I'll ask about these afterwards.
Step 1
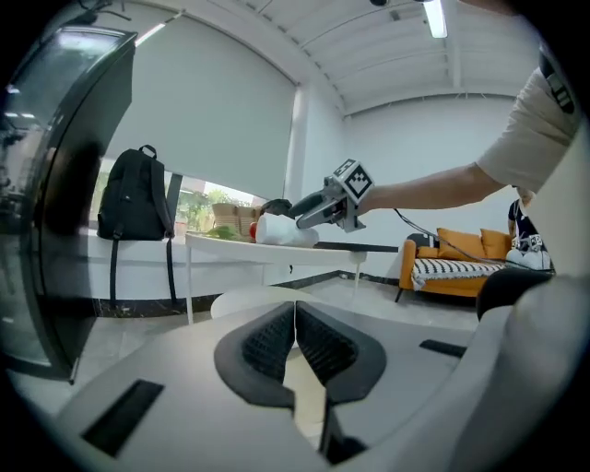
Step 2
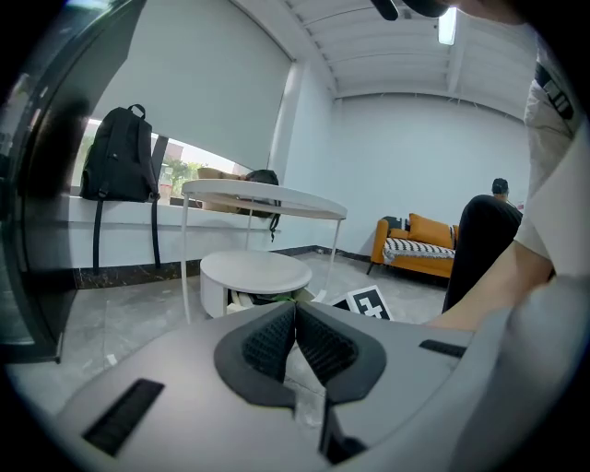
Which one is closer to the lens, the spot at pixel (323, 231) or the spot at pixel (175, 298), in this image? spot at pixel (175, 298)
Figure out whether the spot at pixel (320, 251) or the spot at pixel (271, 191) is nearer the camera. spot at pixel (271, 191)
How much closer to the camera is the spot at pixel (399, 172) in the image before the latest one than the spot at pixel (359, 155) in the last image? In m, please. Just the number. 0.28
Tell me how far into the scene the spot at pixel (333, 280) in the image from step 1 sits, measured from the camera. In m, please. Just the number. 1.68
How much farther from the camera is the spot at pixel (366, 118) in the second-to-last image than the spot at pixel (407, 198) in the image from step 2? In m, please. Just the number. 0.29
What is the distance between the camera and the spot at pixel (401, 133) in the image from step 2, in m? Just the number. 1.51
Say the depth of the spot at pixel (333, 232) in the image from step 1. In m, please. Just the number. 1.71
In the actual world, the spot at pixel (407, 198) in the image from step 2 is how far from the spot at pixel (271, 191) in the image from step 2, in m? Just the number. 2.07
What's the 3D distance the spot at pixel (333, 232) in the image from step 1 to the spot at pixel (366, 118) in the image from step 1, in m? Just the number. 2.11
